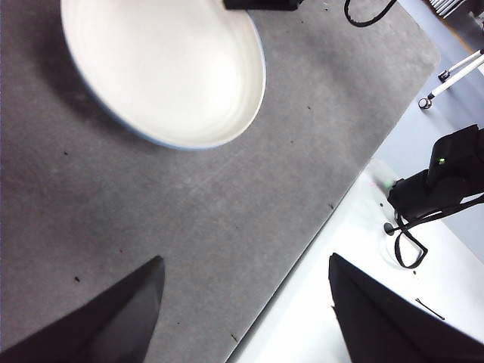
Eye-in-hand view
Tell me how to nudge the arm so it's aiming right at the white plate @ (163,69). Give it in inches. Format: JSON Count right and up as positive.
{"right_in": -4.0, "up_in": 2.1}
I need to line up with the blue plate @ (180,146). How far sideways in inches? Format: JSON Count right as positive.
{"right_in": -2.9}
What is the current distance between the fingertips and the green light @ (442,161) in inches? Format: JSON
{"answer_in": 17.4}
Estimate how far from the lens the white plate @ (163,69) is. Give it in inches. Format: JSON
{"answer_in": 16.4}
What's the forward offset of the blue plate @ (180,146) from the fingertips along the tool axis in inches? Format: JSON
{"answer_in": 9.8}
